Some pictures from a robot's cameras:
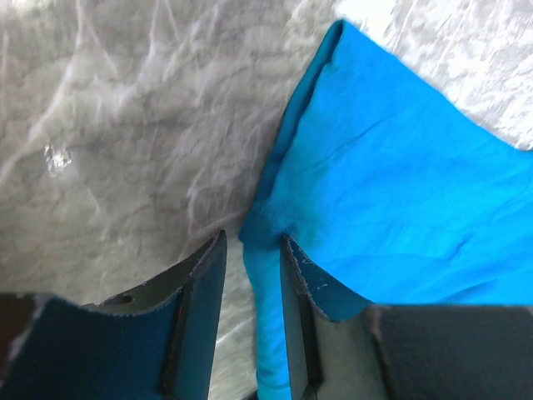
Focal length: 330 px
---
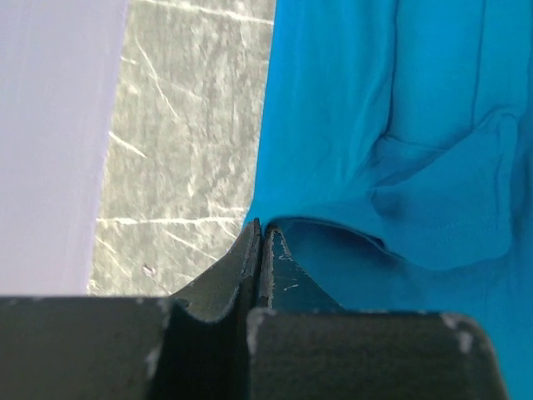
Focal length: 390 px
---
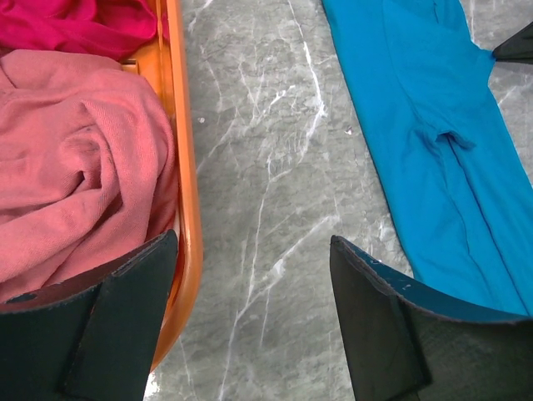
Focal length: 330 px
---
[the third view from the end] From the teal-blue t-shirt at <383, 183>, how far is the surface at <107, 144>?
The distance is about 12.8cm.

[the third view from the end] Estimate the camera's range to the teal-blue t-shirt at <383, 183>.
Around 16.7cm.

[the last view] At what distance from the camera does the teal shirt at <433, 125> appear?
I'd say 42.0cm.

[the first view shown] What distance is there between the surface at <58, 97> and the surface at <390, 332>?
About 11.3cm apart.

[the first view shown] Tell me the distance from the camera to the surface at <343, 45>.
Roughly 12.4cm.

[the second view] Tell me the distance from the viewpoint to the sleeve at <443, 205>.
It's about 23.6cm away.

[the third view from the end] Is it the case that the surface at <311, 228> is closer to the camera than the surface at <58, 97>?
no

